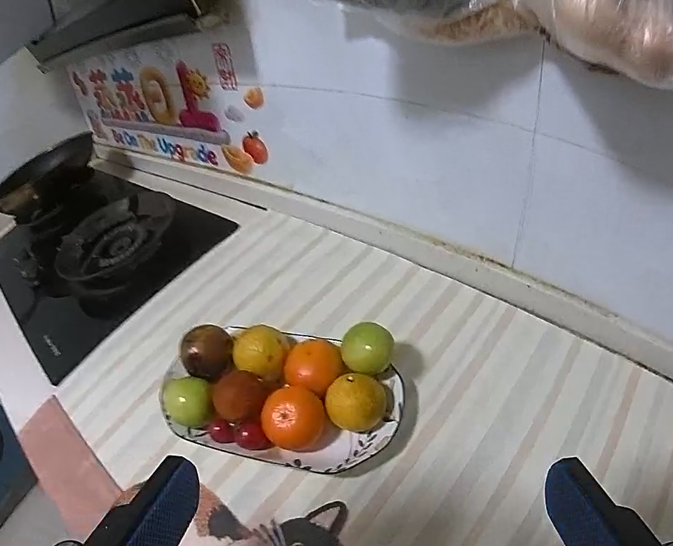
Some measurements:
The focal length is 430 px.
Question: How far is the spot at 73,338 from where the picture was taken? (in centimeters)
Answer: 58.6 cm

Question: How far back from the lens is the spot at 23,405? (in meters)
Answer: 0.505 m

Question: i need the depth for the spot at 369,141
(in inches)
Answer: 21.2 in

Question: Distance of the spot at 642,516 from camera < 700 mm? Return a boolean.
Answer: true

